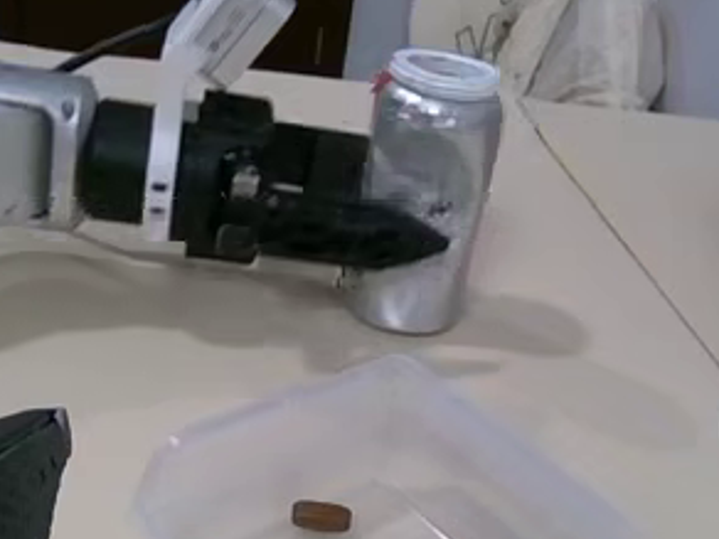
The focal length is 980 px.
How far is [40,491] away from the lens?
0.090 metres

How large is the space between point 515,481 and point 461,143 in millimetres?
136

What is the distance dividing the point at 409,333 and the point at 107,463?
15.3cm

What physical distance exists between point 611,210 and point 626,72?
69.5 centimetres

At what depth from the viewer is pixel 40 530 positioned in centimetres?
9.0

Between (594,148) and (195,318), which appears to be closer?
(195,318)

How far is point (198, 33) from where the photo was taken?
36.7 cm

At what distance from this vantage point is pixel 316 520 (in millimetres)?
307

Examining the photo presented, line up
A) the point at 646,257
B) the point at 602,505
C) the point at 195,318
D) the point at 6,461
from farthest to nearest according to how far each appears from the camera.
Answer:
the point at 646,257 → the point at 195,318 → the point at 602,505 → the point at 6,461

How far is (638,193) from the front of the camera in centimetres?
60.6

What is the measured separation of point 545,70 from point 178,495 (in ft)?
3.632

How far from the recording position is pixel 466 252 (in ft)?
1.356

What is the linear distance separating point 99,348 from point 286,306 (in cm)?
8.7

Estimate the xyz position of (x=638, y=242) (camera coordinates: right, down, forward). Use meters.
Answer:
(0.155, -0.014, 0.546)

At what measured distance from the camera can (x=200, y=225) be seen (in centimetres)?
37.5

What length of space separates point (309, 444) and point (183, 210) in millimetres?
110

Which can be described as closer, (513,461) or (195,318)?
(513,461)

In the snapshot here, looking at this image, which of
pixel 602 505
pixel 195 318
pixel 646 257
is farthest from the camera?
pixel 646 257

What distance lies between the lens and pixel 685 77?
48.32 inches

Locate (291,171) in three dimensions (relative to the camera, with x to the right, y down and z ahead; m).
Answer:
(-0.026, -0.038, 0.382)

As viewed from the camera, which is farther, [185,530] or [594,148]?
[594,148]

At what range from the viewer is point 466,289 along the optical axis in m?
0.434

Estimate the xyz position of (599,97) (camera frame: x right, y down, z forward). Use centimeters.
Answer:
(29.1, -20.6, 120.5)
